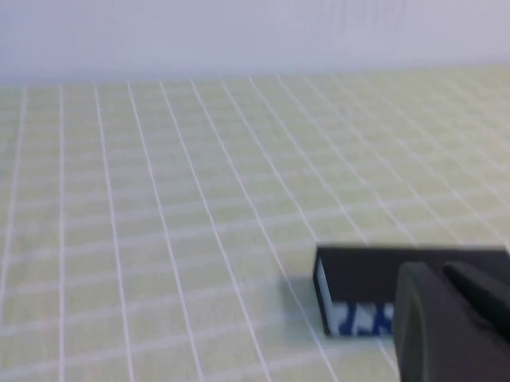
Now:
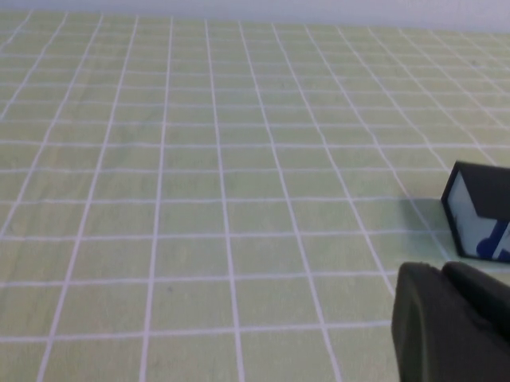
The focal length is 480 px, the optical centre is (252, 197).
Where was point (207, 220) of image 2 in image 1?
[109, 334]
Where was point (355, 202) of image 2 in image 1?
[241, 292]
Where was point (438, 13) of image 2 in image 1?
[312, 58]
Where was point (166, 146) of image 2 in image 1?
[65, 250]
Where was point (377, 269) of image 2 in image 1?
[260, 363]
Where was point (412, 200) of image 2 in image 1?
[289, 281]
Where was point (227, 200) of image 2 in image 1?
[127, 308]
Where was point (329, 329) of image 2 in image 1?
out of view
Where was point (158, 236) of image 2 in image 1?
[64, 362]
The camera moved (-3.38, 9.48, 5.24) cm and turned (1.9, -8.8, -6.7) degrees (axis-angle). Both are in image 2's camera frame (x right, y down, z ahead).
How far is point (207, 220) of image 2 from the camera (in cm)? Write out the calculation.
Match in image 1: (109, 334)
Lens distortion: small
Without the rotation = (109, 334) rotated by (-1.9, 8.8, 6.7) degrees = (170, 333)
Disparity in y = 333 − 220 = 113 px
Pixels from centre = 333 − 197 = 136 px
Depth = (focal length × move down − pixels from centre × move ahead) / disparity = (480 × 9.48 − 136 × 5.24) / 113 = (4550.4 − 712.64) / 113 = 3837.76 / 113 = 34.0 cm
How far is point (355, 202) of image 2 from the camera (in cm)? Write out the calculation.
Match in image 1: (241, 292)
Lens distortion: small
Without the rotation = (241, 292) rotated by (-1.9, 8.8, 6.7) degrees = (303, 312)
Disparity in y = 312 − 202 = 110 px
Pixels from centre = 312 − 197 = 115 px
Depth = (focal length × move down − pixels from centre × move ahead) / disparity = (480 × 9.48 − 115 × 5.24) / 110 = (4550.4 − 602.6) / 110 = 3947.8 / 110 = 35.9 cm
